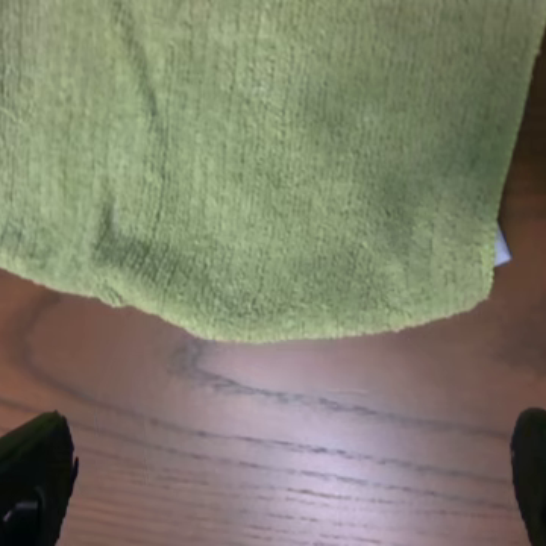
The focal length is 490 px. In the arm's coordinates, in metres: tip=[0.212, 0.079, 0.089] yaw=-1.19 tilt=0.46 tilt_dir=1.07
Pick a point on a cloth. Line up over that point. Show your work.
Cloth: at (219, 161)
Where the gripper would land: (363, 340)
Offset right in the picture ≈ -0.060 m
Offset up in the picture ≈ 0.071 m
Picture right, in the arm's axes = (cos(yaw), sin(yaw)) = (cos(-1.19), sin(-1.19)) = (0.372, -0.928)
Picture up, in the arm's axes = (-sin(yaw), cos(yaw)) = (0.928, 0.372)
Move = offset right * picture right + offset up * picture up = -0.060 * (0.372, -0.928) + 0.071 * (0.928, 0.372) = (0.044, 0.082) m
Target = tip + move = (0.212, 0.079) + (0.044, 0.082) = (0.256, 0.161) m
Distance to move = sqrt(0.044^2 + 0.082^2) = 0.093 m
Already lined up (within 0.02 m)? 0.093 >= 0.02, so no
